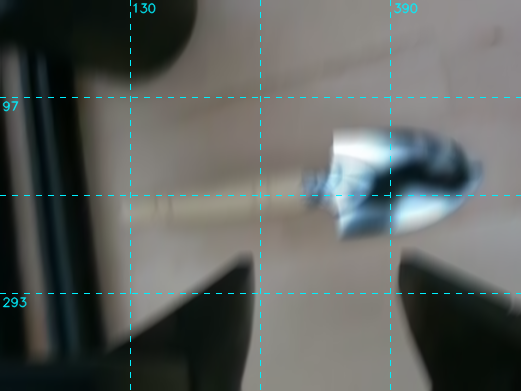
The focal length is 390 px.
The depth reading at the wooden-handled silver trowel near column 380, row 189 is one hundred seventy-eight millimetres.
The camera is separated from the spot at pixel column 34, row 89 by two hundred twenty millimetres.
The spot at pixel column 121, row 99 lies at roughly two hundred twenty-six millimetres from the camera.
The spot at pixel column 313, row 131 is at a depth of one hundred ninety-two millimetres.
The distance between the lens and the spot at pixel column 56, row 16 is one hundred fifty-six millimetres.
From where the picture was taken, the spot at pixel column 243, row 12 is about two hundred eight millimetres away.
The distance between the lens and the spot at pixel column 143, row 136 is two hundred twenty millimetres.
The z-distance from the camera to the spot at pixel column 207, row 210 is two hundred three millimetres.
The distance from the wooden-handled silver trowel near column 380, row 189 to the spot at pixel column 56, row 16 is one hundred fifty-two millimetres.
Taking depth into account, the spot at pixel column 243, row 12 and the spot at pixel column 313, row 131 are seventy-six millimetres apart.
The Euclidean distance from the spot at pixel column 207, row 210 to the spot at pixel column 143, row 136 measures fifty-eight millimetres.
